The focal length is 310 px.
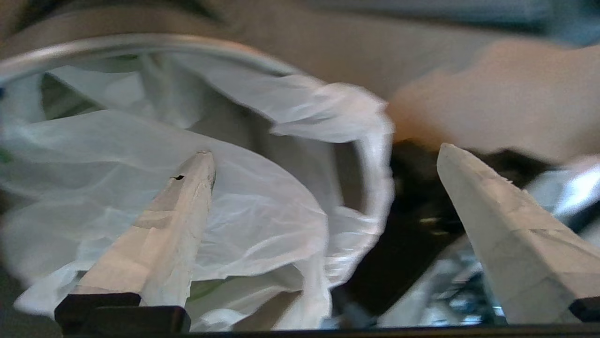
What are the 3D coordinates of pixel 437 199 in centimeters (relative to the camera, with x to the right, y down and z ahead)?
(21.9, 4.3, 48.1)

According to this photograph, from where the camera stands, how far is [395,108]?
0.619m

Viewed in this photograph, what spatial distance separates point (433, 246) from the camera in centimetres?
44.4

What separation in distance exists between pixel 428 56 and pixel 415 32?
65 millimetres

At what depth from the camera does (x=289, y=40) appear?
0.443 m

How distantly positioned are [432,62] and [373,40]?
0.559 ft

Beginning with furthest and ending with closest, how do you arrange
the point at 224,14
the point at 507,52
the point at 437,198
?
the point at 507,52 > the point at 437,198 > the point at 224,14

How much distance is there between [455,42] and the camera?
0.614 m

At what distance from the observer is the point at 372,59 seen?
0.535m

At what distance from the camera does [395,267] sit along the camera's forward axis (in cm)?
46.8

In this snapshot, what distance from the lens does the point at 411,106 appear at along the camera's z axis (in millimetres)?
640

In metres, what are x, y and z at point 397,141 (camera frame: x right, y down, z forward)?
(0.215, -0.070, 0.667)

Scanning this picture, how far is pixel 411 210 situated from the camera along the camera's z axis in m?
0.493

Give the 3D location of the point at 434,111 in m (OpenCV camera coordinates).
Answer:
(0.307, -0.138, 0.686)

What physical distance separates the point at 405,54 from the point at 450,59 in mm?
134

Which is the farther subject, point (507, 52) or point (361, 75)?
point (507, 52)

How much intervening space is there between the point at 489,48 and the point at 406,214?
46.6 cm

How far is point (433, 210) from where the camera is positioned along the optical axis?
1.551ft

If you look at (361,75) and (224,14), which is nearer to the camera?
(224,14)

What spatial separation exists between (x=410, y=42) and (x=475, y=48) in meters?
0.201

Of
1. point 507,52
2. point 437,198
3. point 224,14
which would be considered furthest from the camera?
point 507,52

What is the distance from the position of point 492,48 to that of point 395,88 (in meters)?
0.287
